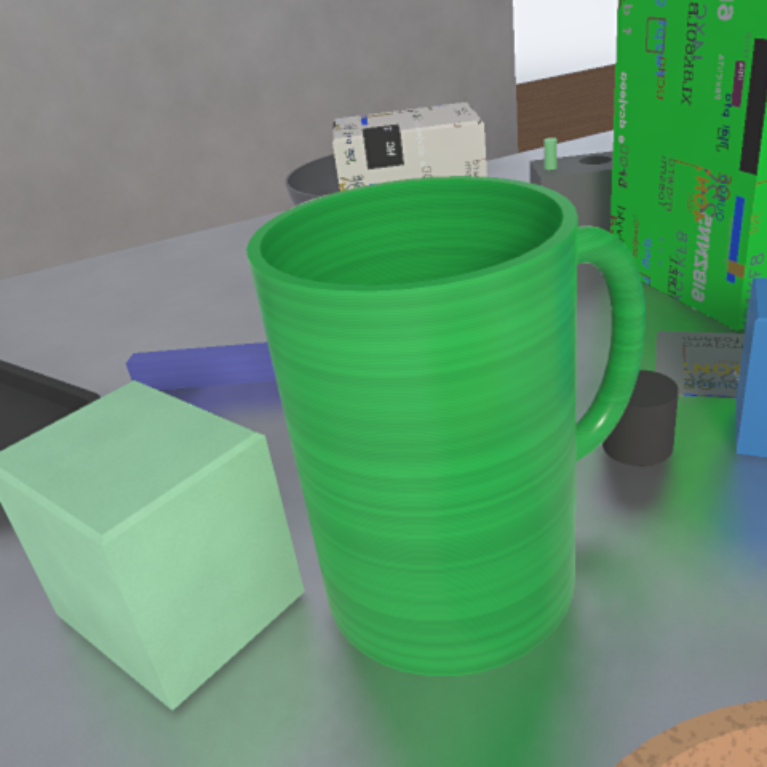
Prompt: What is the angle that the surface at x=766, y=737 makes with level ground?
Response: about 58 deg

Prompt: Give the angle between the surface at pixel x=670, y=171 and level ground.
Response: about 90 deg

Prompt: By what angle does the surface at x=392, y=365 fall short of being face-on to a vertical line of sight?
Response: about 90 deg

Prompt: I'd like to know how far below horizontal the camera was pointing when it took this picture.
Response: about 30 deg

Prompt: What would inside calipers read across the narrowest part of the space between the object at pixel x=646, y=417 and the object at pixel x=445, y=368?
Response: about 1.5 cm

